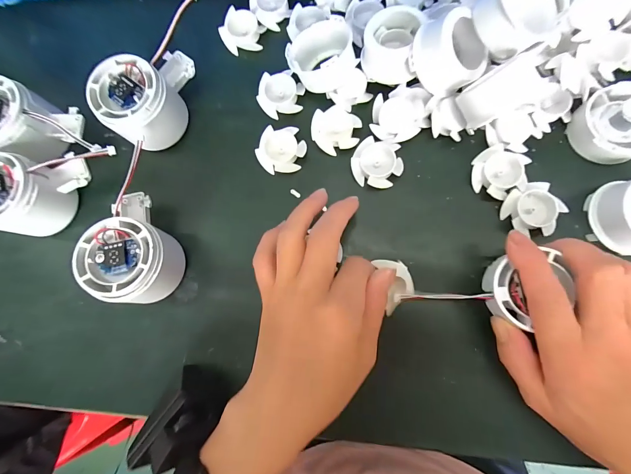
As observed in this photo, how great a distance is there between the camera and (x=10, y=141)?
0.818ft

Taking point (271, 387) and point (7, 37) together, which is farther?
point (7, 37)

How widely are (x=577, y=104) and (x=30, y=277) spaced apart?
48.8 centimetres

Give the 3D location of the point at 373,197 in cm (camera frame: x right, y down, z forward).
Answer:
(4.8, -3.3, 26.2)

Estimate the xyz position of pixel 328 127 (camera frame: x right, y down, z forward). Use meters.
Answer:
(0.011, -0.093, 0.266)

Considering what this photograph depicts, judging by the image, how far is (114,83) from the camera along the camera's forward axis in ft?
0.79

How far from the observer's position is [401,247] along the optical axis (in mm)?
253

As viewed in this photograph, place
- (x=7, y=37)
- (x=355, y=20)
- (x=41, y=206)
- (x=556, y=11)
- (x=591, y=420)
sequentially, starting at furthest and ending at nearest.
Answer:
1. (x=7, y=37)
2. (x=355, y=20)
3. (x=41, y=206)
4. (x=556, y=11)
5. (x=591, y=420)

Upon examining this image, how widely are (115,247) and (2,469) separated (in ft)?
1.43

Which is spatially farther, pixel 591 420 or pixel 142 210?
pixel 142 210

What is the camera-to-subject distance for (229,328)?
0.838ft

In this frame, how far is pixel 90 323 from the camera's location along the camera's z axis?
255 millimetres

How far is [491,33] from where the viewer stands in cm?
22.0

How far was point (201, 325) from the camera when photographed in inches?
9.98

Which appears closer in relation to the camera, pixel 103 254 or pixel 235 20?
pixel 103 254

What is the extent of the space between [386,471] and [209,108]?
39.6 centimetres

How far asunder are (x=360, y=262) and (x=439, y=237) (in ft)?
0.28

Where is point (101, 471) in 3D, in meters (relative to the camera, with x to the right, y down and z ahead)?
(-0.446, 0.488, 0.655)

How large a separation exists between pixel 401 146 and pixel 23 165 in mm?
290

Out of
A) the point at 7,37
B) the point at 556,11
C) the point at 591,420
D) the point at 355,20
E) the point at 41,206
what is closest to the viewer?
the point at 591,420

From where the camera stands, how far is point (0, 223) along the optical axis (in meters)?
0.23

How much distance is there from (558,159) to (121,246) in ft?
1.11

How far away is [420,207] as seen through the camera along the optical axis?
259 millimetres
